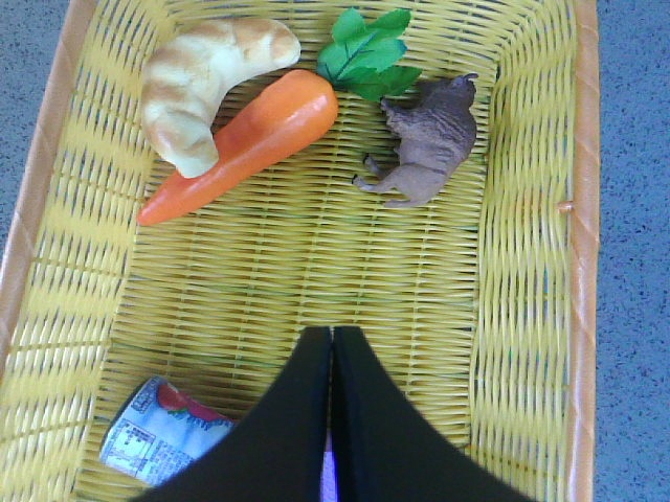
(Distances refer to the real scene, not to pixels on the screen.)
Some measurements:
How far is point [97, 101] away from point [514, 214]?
0.248m
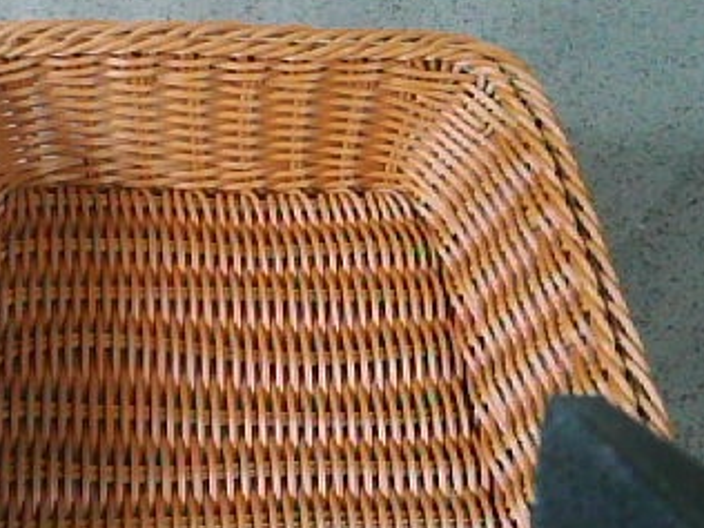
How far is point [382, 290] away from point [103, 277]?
0.105m
